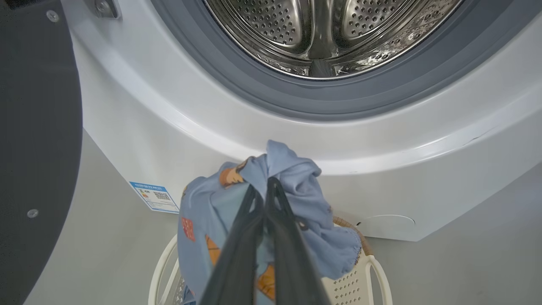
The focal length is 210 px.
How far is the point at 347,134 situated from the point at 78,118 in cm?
26.1

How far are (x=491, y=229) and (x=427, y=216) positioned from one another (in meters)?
0.280

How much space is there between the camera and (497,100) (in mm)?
189

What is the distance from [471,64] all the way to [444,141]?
0.087 meters

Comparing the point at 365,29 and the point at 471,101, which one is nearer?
the point at 471,101

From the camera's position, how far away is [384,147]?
9.82 inches

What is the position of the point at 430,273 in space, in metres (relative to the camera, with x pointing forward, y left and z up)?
(0.387, -0.310, -0.244)

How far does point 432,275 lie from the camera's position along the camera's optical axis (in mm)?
384

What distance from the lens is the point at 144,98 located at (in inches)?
8.49

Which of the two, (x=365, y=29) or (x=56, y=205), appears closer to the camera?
(x=56, y=205)

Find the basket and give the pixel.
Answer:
(361, 277)

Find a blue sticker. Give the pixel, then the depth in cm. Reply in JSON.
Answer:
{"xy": [154, 197], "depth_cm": 37.6}

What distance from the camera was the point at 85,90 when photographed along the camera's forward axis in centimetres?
20.6

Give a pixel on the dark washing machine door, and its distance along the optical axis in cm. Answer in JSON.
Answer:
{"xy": [37, 148], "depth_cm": 14.1}

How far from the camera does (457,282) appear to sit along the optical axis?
14.79 inches

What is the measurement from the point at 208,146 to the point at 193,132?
25 mm

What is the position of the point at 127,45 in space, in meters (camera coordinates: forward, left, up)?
(0.185, 0.130, 0.093)

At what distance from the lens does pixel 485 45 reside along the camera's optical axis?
160 mm

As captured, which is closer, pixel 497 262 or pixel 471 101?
pixel 471 101

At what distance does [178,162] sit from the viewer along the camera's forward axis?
0.939 feet

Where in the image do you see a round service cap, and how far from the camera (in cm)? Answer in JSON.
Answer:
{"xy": [388, 224], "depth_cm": 37.5}
